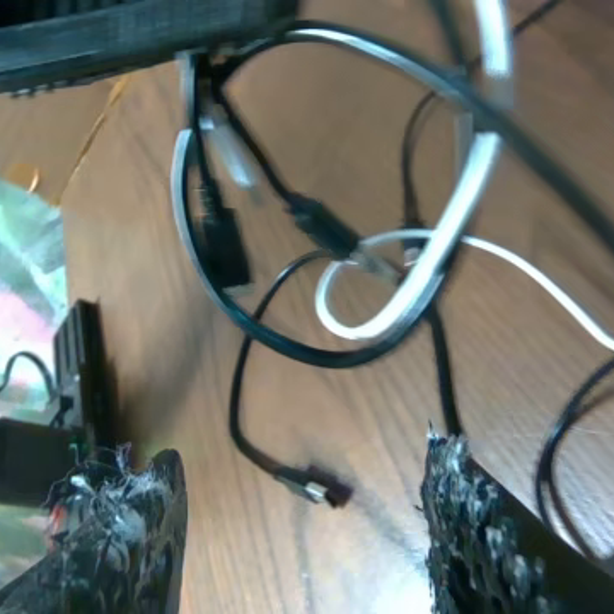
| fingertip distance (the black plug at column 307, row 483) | 18 cm |
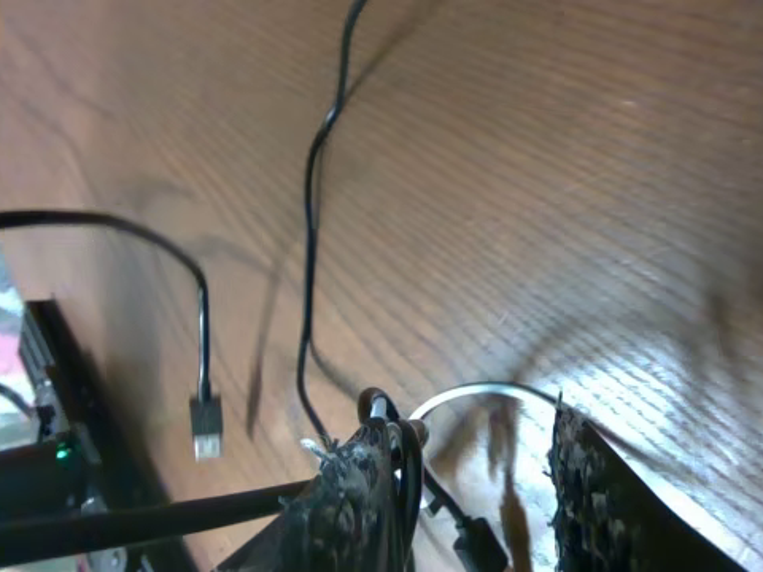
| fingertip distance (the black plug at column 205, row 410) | 25 cm |
